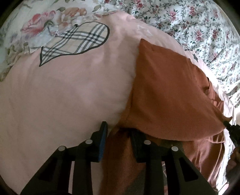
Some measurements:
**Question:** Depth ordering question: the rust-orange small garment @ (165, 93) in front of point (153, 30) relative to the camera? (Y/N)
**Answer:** Y

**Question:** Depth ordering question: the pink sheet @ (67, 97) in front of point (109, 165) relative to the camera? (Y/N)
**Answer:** N

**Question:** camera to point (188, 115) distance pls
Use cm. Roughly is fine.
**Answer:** 13

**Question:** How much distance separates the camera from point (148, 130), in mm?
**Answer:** 113

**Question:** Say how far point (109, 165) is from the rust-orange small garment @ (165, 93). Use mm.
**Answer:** 140

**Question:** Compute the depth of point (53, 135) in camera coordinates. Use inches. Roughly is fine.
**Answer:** 4

